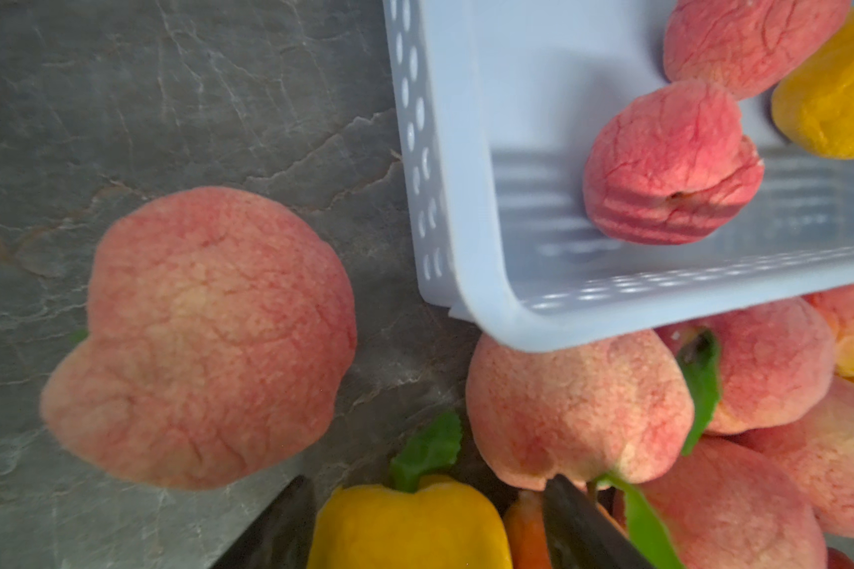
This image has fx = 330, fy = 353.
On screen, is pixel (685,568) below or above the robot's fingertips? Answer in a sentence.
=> Pixel (685,568) appears below the robot's fingertips in the image.
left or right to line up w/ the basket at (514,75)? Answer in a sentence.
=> Horizontally, the basket is offset from the gripper to the right.
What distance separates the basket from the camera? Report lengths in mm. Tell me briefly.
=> The camera is separated from the basket by 157 millimetres.
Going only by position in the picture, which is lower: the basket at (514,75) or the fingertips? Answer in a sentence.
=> The fingertips are lower in the picture.
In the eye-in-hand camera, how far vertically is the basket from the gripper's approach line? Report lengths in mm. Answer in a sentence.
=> Viewed through the wrist-mounted camera, the basket is displaced vertically from the gripper's boresight by 106 millimetres up.
